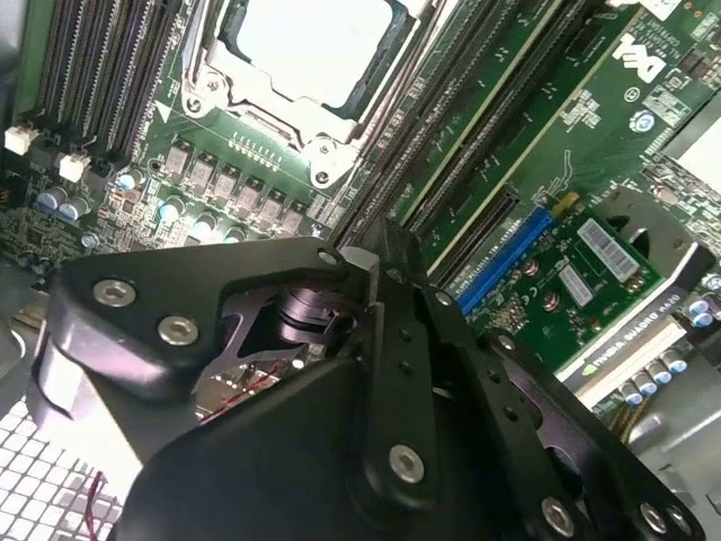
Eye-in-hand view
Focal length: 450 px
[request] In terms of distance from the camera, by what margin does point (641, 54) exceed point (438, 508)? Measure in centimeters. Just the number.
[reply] 9.0
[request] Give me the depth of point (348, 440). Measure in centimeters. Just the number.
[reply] 7.1
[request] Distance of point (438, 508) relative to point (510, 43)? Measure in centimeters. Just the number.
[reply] 14.9
